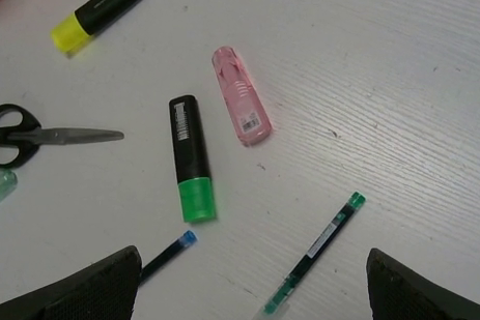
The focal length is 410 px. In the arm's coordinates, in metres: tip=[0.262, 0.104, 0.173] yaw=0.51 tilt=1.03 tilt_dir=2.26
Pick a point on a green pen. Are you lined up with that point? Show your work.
Green pen: at (271, 313)
Spot straight below the gripper: (323, 258)
Error right in the image: about -0.041 m
Error up in the image: about -0.042 m
Image right, in the arm's axes = (cos(yaw), sin(yaw)) = (cos(0.51), sin(0.51)) = (0.873, 0.488)
Image up, in the arm's axes = (-sin(yaw), cos(yaw)) = (-0.488, 0.873)
Move = error right * image right + error up * image up = -0.041 * (0.873, 0.488) + (-0.042) * (-0.488, 0.873) = (-0.015, -0.057) m
New position = tip + move = (0.262, 0.104) + (-0.015, -0.057) = (0.247, 0.047) m
Length of the move = sqrt((-0.015)^2 + (-0.057)^2) = 0.059 m
Lined up (within 0.02 m)? 0.059 >= 0.02, so no
